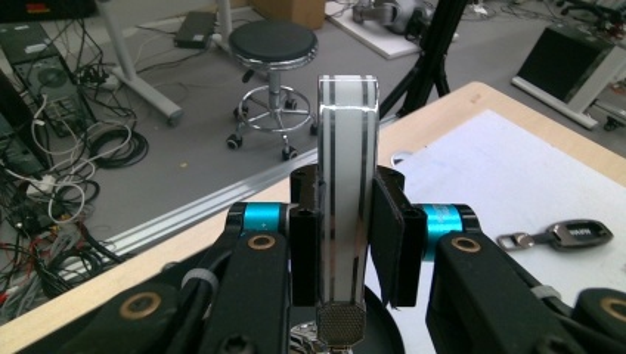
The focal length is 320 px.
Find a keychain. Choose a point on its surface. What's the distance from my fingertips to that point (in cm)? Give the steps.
Where the fingertips would meet: pixel (342, 195), depth ≈ 11.2 cm
Keychain: pixel (572, 233), depth ≈ 40.4 cm
Forward = object depth − fingertip depth = 40.4 − 11.2 = 29.2 cm
Right of the fingertips ≈ 32.1 cm
Down from the fingertips ≈ 6.7 cm
Distance = √(forward² + right² + down²) = √(29.2² + 32.1² + 6.7²) = 43.9 cm
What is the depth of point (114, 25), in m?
1.32
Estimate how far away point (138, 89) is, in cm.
146.9
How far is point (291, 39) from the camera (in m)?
1.11
